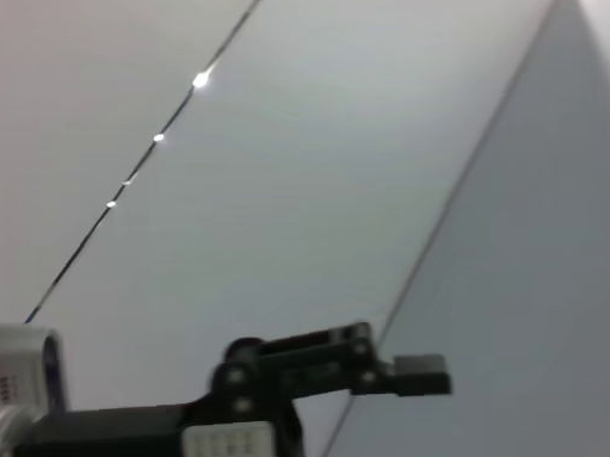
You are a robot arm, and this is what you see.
> Can you tell how far the spot at pixel (296, 222) is from the camera in cm? Roughly is fine.
85 cm
> How long would a straight line from the spot at pixel (296, 222) to the spot at pixel (305, 286) be in cm? Roughly is fine.
8 cm
> The spot at pixel (467, 286) or the spot at pixel (509, 413): which one is farther away from the camera?
the spot at pixel (467, 286)
> The spot at pixel (305, 286): less than 200 cm from camera?
yes
> Estimate the camera's range to the spot at pixel (336, 177). (Unit: cm) Roughly is fine.
88 cm
> Could you estimate how far the spot at pixel (215, 232) is from the camera in cm? Roughly is fine.
81 cm
